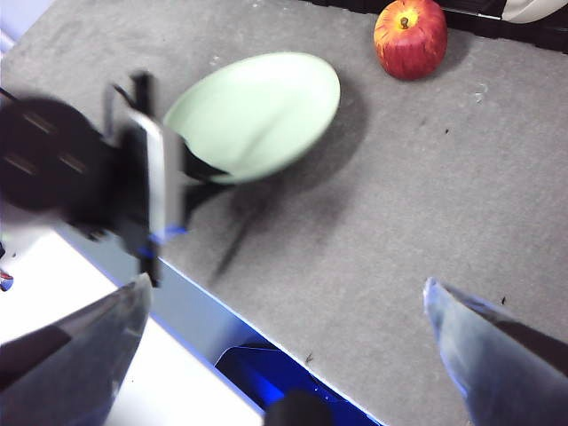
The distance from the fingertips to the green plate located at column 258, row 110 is 359 millimetres.
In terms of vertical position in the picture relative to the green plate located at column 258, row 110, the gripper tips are further down.
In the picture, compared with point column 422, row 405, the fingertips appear higher.
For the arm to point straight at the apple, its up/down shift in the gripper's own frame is 88 millimetres up.
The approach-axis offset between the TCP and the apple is 284 millimetres.
